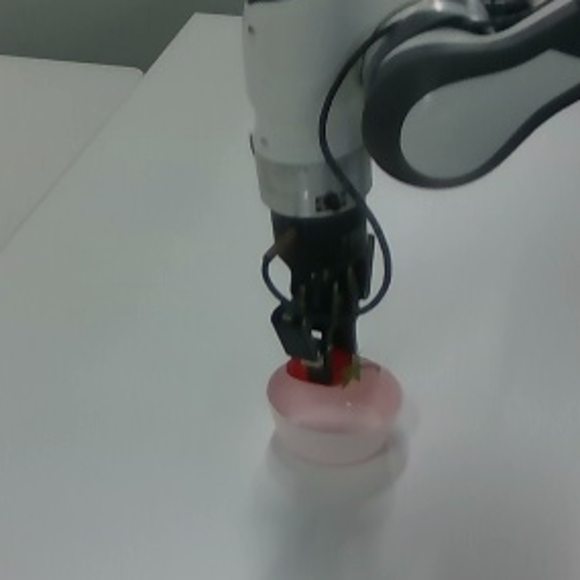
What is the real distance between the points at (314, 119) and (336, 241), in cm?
11.1
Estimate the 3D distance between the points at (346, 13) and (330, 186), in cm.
12.8
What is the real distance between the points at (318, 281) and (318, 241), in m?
0.045
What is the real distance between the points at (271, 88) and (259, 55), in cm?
2.5
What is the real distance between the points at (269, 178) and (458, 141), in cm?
17.6
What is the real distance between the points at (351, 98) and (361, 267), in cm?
20.4
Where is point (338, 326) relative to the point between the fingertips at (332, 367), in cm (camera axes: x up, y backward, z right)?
3.5, 0.5, 0.4
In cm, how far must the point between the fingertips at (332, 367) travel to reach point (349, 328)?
3.7
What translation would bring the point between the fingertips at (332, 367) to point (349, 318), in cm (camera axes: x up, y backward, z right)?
4.2, 1.3, 1.2
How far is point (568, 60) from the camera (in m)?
0.768
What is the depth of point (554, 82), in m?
0.776
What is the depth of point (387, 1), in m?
0.853
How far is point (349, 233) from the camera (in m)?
0.954
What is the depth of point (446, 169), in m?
0.802
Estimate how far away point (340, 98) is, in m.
0.876
